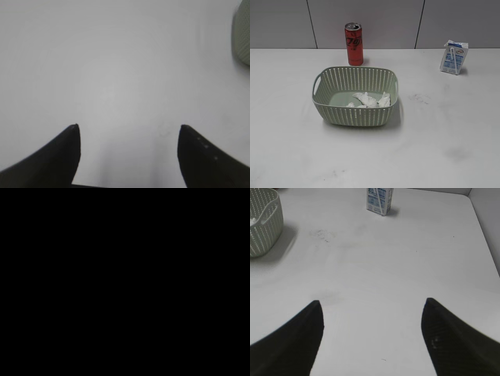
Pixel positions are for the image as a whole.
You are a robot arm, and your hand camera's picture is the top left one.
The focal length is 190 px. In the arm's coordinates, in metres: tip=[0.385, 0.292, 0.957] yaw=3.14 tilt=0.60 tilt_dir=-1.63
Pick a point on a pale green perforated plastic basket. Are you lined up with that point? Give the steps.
Pale green perforated plastic basket: at (243, 35)
Where the gripper would land if lowered vertically: (123, 138)
Gap right in the picture ≈ 0.203 m
Gap up in the picture ≈ 0.172 m
Picture right, in the arm's axes = (cos(yaw), sin(yaw)) = (cos(3.14), sin(3.14)) = (-1.000, 0.002)
Picture up, in the arm's axes = (-sin(yaw), cos(yaw)) = (-0.002, -1.000)
Move = gap right × picture right + gap up × picture up = 0.203 × (-1.000, 0.002) + 0.172 × (-0.002, -1.000) = (-0.203, -0.172) m
New position = tip + move = (0.385, 0.292) + (-0.203, -0.172) = (0.182, 0.120) m
Length of the move = √((-0.203)² + (-0.172)²) = 0.266 m
Lined up (within 0.02 m)? 0.266 ≥ 0.02, so no
